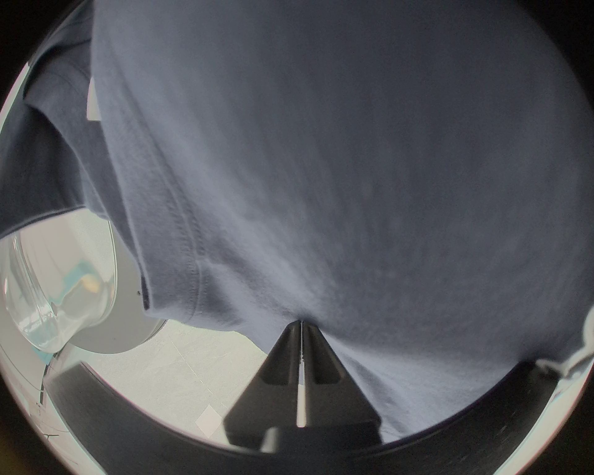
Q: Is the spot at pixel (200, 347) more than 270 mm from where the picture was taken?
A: yep
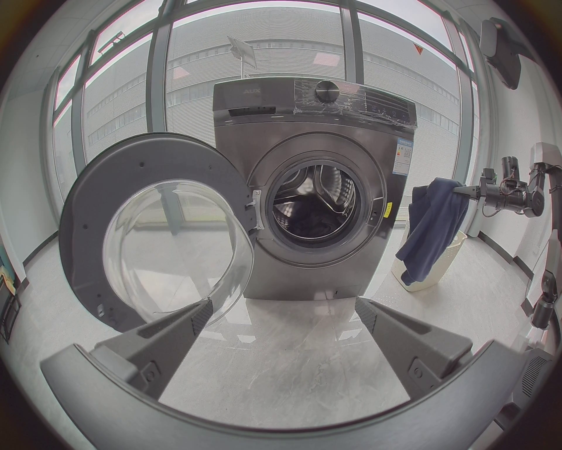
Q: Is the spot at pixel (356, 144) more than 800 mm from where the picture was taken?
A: nope
